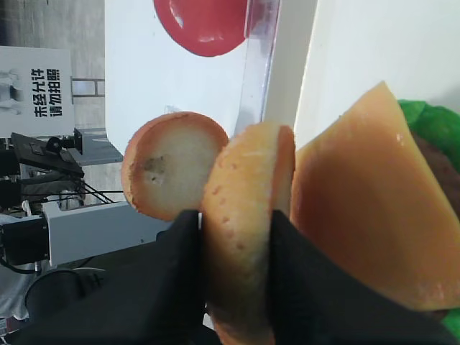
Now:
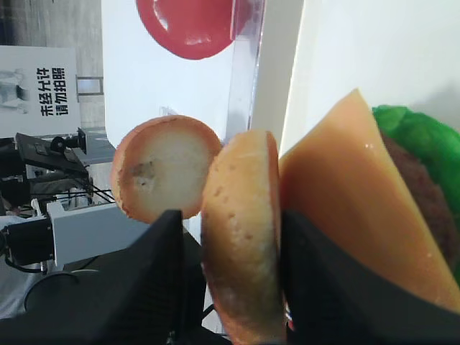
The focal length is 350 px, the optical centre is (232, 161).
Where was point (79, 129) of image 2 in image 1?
[75, 129]
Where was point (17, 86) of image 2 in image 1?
[11, 87]
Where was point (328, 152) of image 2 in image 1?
[351, 143]
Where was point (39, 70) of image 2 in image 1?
[33, 70]
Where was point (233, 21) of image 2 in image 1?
[247, 20]
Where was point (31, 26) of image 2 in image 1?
[26, 26]
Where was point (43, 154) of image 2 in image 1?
[39, 154]
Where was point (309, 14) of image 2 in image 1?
[324, 13]
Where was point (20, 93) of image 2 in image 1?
[14, 94]
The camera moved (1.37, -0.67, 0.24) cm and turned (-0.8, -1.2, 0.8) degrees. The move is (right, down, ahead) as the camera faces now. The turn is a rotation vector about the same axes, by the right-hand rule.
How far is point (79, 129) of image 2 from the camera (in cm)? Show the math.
Same point in image 1: (75, 129)
Lens distortion: small
Without the rotation = (75, 129) rotated by (0.8, 1.2, -0.8) degrees = (83, 127)
Parallax in x = 83 - 79 = 4 px, too small to triangulate
Depth by eye: about 120.8 cm
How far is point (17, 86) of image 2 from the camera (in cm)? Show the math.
Same point in image 1: (11, 87)
Lens distortion: small
Without the rotation = (11, 87) rotated by (0.8, 1.2, -0.8) degrees = (19, 86)
Parallax in x = 19 - 17 = 2 px, too small to triangulate
Depth by eye: about 254.2 cm
